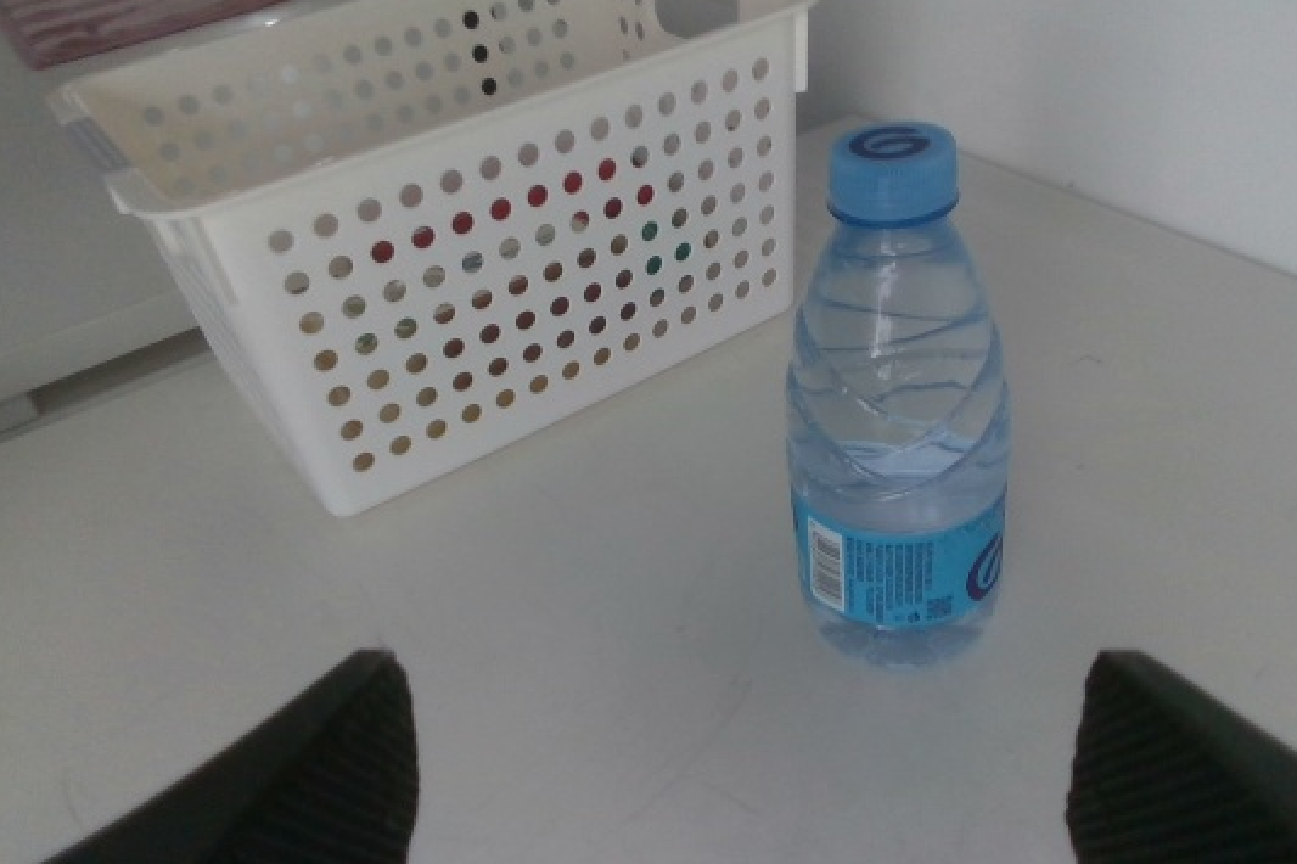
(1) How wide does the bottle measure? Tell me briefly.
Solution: The physical width of the bottle comes out to 5.7 centimeters.
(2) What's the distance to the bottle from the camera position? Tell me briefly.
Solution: Measured from the camera, the bottle is 27.8 centimeters away.
